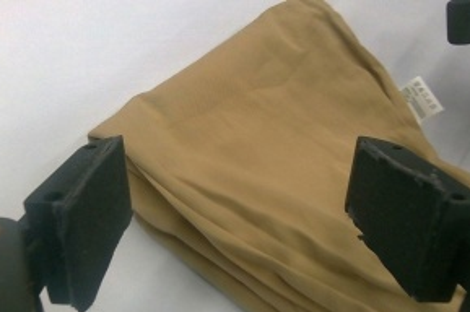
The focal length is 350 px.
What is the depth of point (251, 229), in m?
0.167
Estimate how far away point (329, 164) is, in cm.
19.2
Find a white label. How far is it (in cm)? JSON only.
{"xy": [422, 98], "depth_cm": 21.4}
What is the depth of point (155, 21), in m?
0.242
